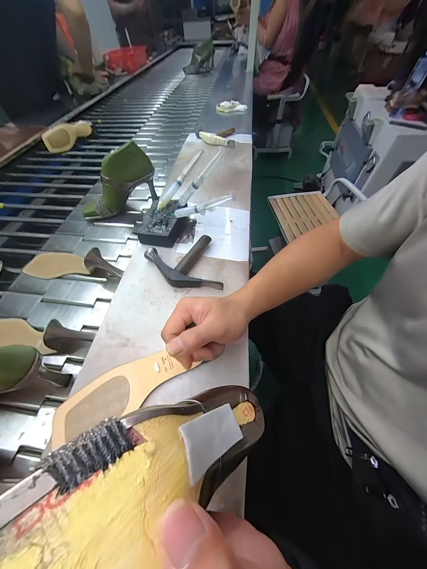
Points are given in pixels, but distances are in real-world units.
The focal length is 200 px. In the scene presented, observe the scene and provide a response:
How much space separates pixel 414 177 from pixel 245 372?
0.32m

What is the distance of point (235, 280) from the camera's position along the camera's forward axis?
0.39 m

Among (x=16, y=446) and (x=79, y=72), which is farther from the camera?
(x=79, y=72)

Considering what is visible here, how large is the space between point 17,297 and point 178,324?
0.45 metres

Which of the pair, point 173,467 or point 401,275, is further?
point 401,275

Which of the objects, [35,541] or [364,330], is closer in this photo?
[35,541]

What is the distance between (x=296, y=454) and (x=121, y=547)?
0.42 metres

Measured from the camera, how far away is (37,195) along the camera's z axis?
683 mm

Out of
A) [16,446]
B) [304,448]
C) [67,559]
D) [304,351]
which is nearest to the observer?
[67,559]

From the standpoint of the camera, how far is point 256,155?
6.798 feet

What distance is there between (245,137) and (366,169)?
853 millimetres

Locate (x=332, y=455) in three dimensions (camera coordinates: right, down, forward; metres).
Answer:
(0.219, 0.315, 0.366)

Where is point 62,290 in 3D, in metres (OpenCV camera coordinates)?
(-0.343, 0.014, 0.452)

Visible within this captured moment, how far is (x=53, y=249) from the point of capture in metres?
0.53

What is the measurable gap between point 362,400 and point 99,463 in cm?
33.5

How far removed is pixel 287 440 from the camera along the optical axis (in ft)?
1.30

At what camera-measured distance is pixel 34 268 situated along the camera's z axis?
0.48m

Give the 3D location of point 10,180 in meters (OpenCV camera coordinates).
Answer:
(-0.778, -0.400, 0.761)

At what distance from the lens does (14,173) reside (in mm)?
787

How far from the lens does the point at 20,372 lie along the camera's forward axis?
0.821ft

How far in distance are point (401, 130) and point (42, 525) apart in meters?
1.55

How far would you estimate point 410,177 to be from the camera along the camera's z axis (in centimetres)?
23.6

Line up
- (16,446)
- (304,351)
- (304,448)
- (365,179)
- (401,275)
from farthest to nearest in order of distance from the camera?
1. (365,179)
2. (304,351)
3. (304,448)
4. (16,446)
5. (401,275)
